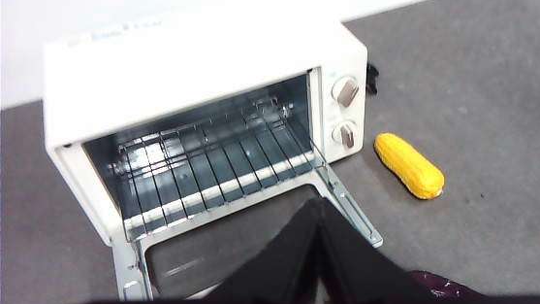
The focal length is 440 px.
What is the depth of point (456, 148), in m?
0.679
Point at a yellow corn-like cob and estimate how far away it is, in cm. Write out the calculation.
Location: (414, 170)
Edge pixels: (398, 176), (419, 153)
Apparent size = sqrt((419 - 398)^2 + (176 - 153)^2) = 31 px
Actual size: about 4.4 cm
Depth = focal length * actual size / apparent size = 440 * 4.4 / 31 = 62.5 cm
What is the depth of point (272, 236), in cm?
57.8
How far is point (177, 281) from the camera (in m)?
0.537
